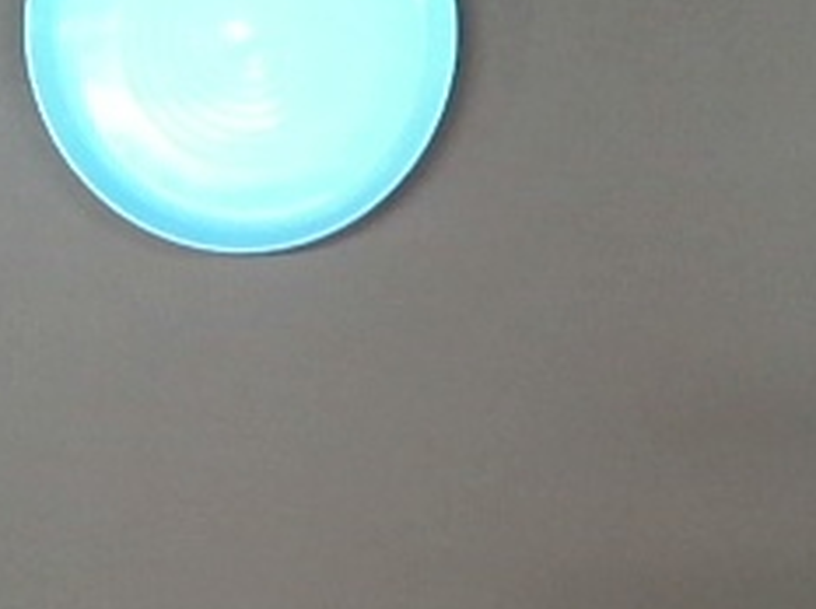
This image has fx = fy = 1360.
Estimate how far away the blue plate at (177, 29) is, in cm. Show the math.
Actual size ≈ 18.4 cm
Endpoints: (26, 29), (457, 29)
Size in the image = 457 − 26 = 431 px
Distance = focal length × actual size ÷ size in the image = 1360 × 18.4 ÷ 431 = 58.1 cm
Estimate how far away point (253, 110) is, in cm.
59.2
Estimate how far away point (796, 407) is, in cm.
61.2
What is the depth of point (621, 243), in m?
0.60
